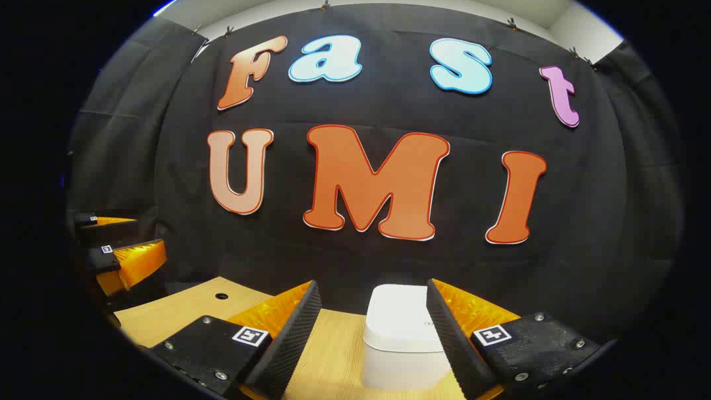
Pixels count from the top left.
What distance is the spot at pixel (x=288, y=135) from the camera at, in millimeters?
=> Around 517 millimeters.
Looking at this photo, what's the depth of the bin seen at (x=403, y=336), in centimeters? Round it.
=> Around 24 centimeters.
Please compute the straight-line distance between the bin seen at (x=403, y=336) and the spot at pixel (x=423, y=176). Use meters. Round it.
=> Around 0.38 meters.
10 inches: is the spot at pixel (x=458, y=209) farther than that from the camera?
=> Yes.
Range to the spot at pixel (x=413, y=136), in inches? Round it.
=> Around 18 inches.
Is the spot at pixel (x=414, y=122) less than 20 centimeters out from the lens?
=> No.
